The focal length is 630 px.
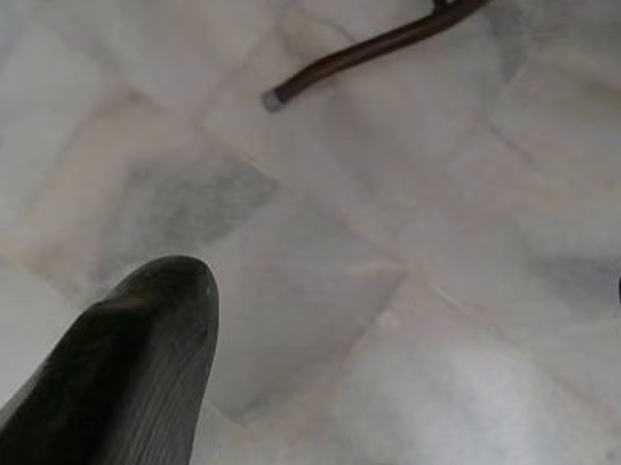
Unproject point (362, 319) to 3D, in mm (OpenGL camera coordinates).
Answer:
(58, -96, -681)

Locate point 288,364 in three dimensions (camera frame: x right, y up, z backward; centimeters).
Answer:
(-2.3, -14.4, -67.9)

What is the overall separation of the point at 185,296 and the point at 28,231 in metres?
0.761

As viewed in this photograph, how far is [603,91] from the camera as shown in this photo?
2.396 feet

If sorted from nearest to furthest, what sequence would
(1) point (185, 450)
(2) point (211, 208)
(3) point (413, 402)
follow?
(1) point (185, 450) < (3) point (413, 402) < (2) point (211, 208)

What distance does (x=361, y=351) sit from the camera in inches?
26.42

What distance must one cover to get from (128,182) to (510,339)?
0.485m

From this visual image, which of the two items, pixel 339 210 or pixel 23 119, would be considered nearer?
pixel 339 210

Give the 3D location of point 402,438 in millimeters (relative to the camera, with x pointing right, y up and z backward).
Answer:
(97, -215, -641)

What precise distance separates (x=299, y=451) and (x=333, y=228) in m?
0.246

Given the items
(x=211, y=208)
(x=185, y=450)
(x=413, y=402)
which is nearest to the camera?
(x=185, y=450)

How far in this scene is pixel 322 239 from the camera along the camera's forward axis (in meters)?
0.714

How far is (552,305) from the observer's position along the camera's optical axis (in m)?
0.656

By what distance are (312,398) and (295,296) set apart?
11.3cm

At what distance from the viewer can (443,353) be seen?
0.658 metres

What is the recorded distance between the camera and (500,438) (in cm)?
62.7

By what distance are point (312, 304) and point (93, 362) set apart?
2.079 ft

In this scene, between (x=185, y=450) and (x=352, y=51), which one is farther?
(x=352, y=51)

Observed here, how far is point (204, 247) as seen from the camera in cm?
73.2

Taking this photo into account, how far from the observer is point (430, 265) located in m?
0.687

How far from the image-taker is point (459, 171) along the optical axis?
715mm

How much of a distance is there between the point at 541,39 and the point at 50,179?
2.078ft

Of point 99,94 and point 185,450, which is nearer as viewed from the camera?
point 185,450
